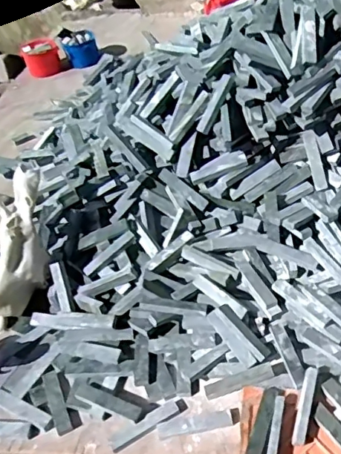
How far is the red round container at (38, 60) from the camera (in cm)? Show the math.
Opposite edges: (21, 55), (59, 55)
Actual span ≈ 6.6 cm
Span in pixels = 59 - 21 = 38 px
Focal length ≈ 510 px
Depth = focal length * actual span / span in pixels = 510 * 6.6 / 38 = 88.6 cm
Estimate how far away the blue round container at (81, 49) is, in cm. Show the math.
Opposite edges: (75, 32), (88, 67)
Actual span ≈ 6.9 cm
Span in pixels = sqrt((88 - 75)^2 + (67 - 32)^2) = 37 px
Depth = focal length * actual span / span in pixels = 510 * 6.9 / 37 = 95.1 cm
